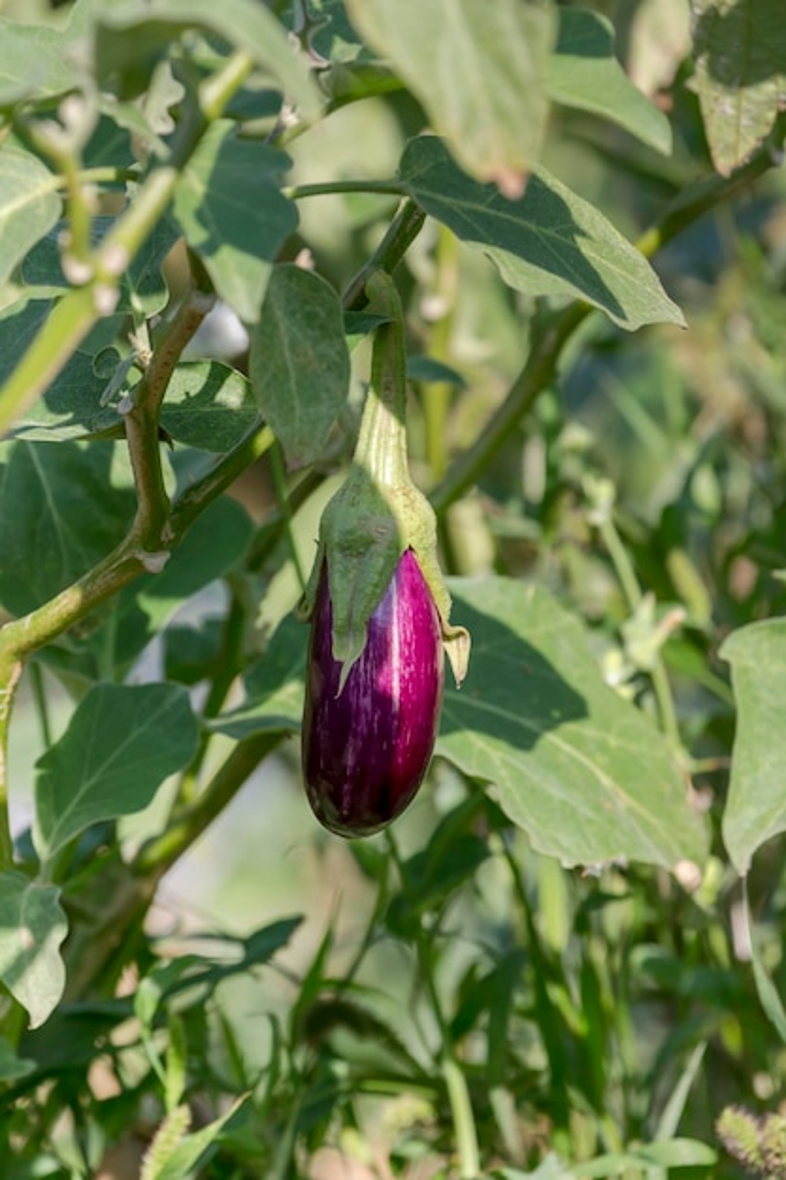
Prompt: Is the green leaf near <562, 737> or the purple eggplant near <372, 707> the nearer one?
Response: The purple eggplant is in front.

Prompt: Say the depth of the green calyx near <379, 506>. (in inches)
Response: Estimated at 38.8 inches.

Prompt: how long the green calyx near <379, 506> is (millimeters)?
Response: Around 151 millimeters long.

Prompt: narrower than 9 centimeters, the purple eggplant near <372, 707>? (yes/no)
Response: yes

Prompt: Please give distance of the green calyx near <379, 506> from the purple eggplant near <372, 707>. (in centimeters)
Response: They're about 7.4 centimeters apart.

